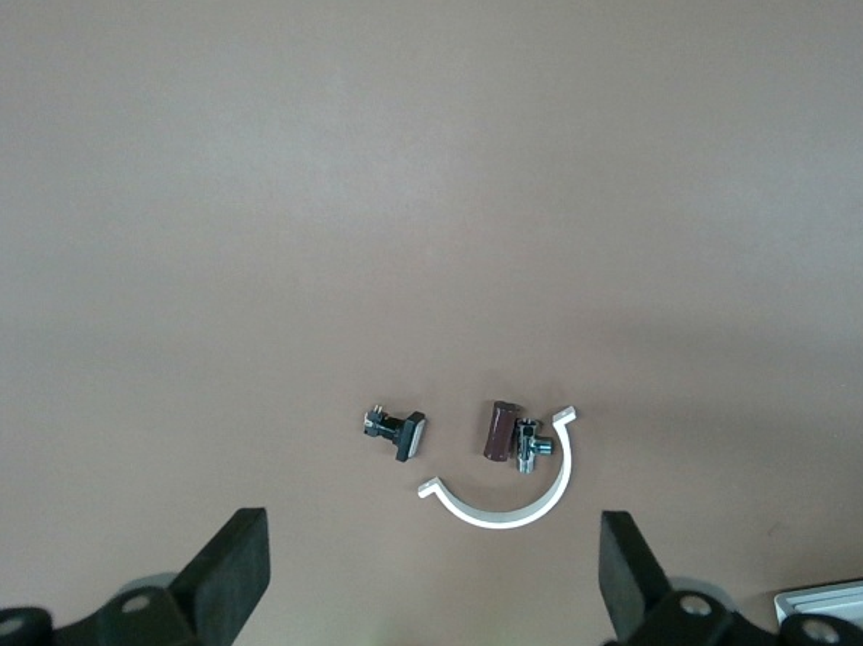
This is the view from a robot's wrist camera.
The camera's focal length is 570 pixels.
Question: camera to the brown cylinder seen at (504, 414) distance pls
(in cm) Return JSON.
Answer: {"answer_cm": 60.9}

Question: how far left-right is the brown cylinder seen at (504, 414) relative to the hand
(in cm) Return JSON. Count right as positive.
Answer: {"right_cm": 4.8}

